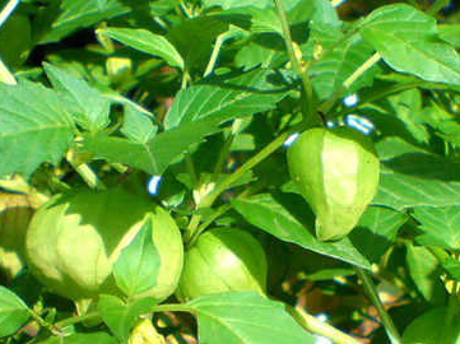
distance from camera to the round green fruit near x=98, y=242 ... 13.5 inches
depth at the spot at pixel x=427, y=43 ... 13.2 inches
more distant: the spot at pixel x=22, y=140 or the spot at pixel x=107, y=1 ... The spot at pixel x=107, y=1
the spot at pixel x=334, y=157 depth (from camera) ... 14.0 inches
